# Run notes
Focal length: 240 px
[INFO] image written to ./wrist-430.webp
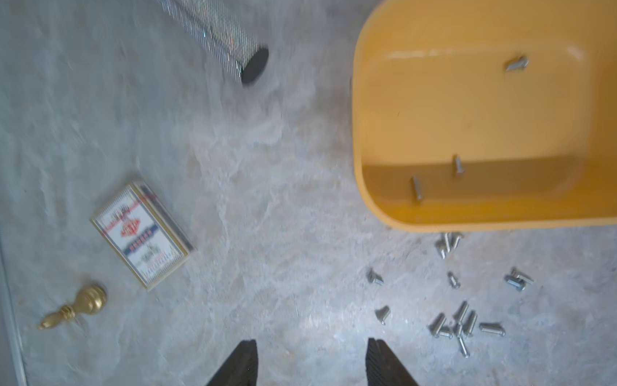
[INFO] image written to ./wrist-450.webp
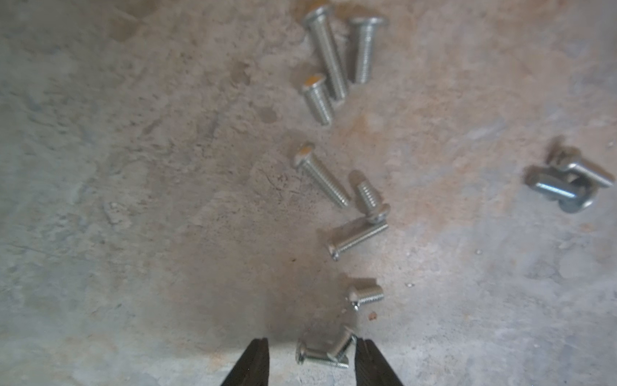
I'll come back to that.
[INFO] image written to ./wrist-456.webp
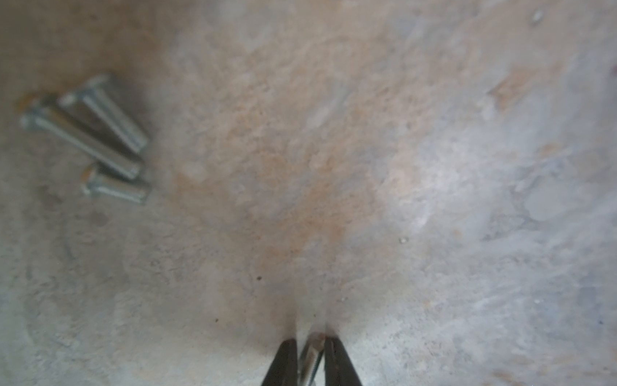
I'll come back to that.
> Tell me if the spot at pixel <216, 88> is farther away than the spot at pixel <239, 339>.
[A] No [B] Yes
A
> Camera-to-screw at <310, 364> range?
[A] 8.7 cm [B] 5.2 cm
A
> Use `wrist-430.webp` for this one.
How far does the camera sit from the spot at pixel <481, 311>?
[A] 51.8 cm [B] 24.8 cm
B
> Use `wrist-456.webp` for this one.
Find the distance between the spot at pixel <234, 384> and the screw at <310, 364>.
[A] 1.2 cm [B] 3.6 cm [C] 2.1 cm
B
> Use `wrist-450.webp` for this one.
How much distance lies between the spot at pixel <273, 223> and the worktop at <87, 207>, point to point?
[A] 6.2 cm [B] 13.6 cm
A
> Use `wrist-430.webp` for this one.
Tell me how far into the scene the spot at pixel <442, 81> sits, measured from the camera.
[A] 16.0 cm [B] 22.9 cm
B
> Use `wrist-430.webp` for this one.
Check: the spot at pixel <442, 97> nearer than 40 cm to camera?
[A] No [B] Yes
B
